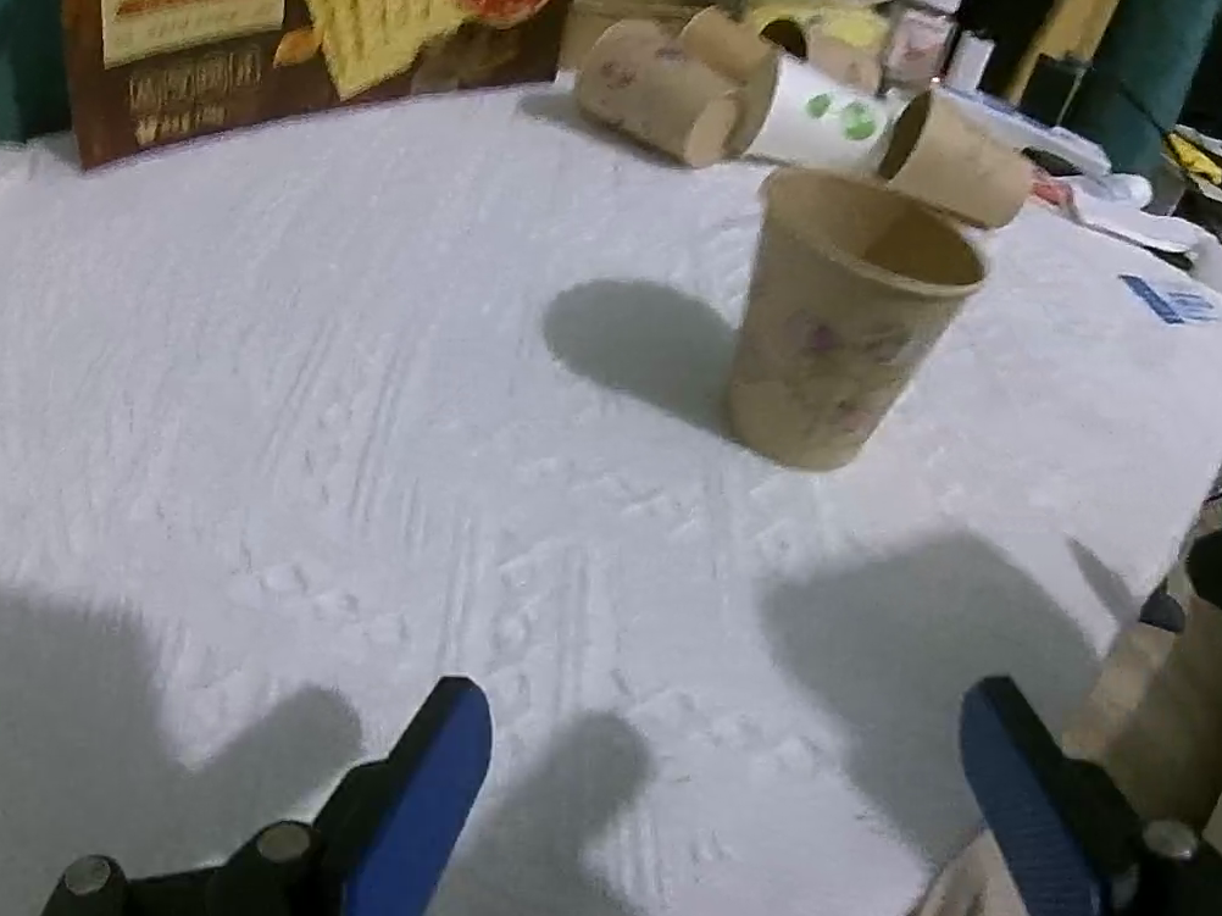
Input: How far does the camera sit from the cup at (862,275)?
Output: 19.1 centimetres
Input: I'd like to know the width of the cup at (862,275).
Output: 5.7 centimetres
